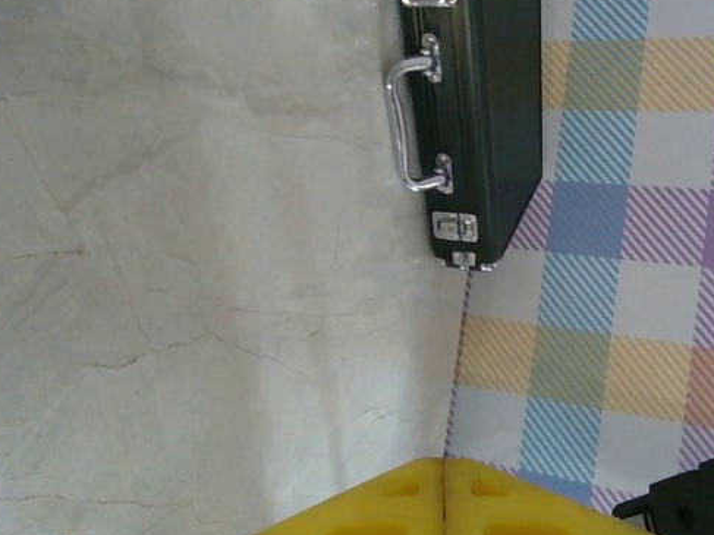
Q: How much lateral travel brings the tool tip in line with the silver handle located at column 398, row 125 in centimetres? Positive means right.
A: -3.1
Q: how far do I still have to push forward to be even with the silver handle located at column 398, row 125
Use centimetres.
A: 38.1
